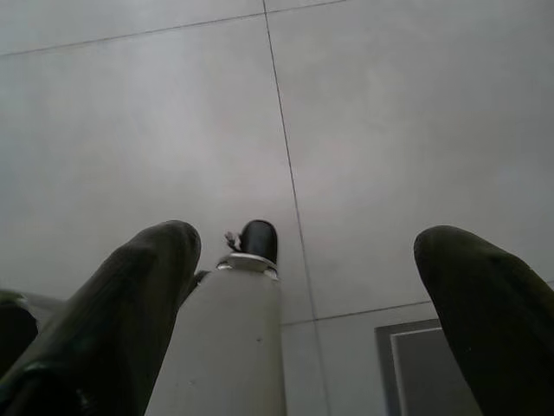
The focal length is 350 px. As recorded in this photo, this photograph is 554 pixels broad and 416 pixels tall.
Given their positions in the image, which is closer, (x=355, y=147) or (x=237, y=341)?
(x=237, y=341)

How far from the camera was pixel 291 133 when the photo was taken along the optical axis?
61.3 cm

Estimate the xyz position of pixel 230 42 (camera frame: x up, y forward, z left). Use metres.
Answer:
(0.282, 0.607, 0.082)

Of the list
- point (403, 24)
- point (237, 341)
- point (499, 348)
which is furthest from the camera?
point (403, 24)

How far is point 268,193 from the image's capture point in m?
0.64

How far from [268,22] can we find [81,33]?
0.33m

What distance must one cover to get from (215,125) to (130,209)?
8.70 inches

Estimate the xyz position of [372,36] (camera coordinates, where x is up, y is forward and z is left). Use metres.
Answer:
(0.285, 0.594, -0.163)

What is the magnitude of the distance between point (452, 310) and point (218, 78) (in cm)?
60.5

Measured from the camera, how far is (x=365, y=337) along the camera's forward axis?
2.078 ft

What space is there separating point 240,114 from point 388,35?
288 millimetres

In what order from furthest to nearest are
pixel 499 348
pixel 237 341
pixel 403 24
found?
pixel 403 24 > pixel 237 341 > pixel 499 348

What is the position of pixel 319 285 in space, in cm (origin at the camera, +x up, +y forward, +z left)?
(-15.0, 63.6, -7.7)

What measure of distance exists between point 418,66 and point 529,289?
619 millimetres

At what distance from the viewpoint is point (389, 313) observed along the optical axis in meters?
0.63

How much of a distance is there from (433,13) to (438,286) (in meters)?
0.65

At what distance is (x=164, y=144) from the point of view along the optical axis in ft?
2.04

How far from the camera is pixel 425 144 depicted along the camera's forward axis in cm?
60.7

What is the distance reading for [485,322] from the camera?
0.232ft

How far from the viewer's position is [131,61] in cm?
61.4

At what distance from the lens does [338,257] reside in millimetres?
631

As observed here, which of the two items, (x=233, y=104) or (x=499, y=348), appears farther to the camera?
(x=233, y=104)
